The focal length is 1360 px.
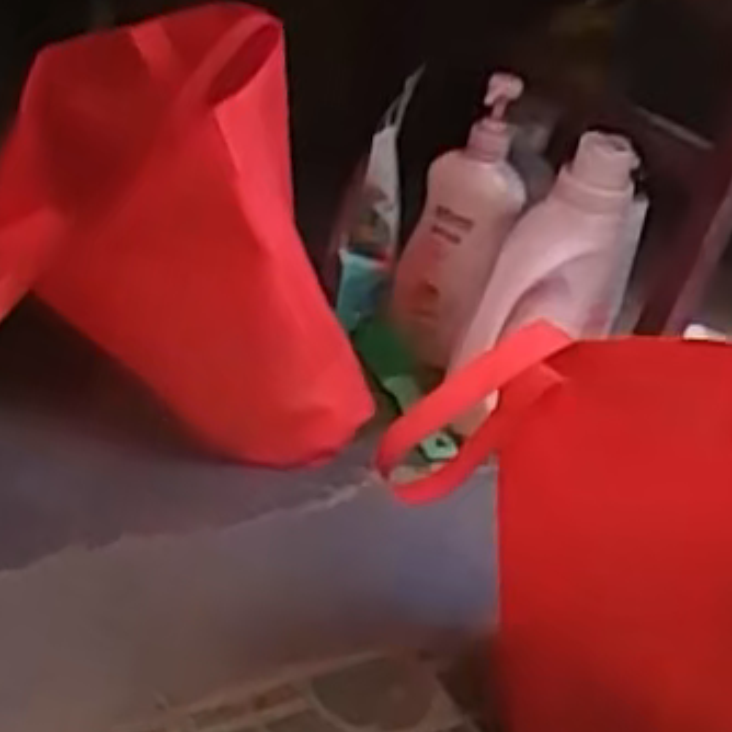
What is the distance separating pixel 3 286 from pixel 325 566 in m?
0.35

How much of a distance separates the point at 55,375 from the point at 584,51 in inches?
22.01

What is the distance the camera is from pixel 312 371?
110.3 centimetres

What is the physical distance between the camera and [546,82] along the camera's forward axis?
128.8cm

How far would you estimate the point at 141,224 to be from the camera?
1.04m

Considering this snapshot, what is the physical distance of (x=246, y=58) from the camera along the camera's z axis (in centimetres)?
95.1

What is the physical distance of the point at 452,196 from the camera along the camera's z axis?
1275 millimetres

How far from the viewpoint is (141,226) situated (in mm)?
1044

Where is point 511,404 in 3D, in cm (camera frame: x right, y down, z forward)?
(9.0, 2.5, 88.8)

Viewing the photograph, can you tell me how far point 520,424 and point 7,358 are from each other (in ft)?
1.27

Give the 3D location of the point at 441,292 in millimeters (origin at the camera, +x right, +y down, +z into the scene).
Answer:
(67, -67, 1283)

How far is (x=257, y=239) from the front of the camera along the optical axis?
1003 millimetres

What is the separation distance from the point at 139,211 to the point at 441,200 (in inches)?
13.94

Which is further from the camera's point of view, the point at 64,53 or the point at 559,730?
the point at 64,53

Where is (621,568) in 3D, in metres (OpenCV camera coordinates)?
(0.156, 0.127, 0.875)

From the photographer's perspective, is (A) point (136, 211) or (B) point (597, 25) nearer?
(A) point (136, 211)

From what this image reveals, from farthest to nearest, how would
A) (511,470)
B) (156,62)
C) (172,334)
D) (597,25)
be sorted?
(597,25), (172,334), (156,62), (511,470)

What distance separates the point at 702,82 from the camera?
115.9 cm

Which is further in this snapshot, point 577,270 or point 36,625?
point 577,270

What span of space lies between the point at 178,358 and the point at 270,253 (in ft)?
0.53

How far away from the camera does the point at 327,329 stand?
1076 millimetres

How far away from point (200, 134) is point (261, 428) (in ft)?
0.99

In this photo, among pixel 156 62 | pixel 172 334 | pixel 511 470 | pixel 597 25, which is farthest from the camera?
pixel 597 25
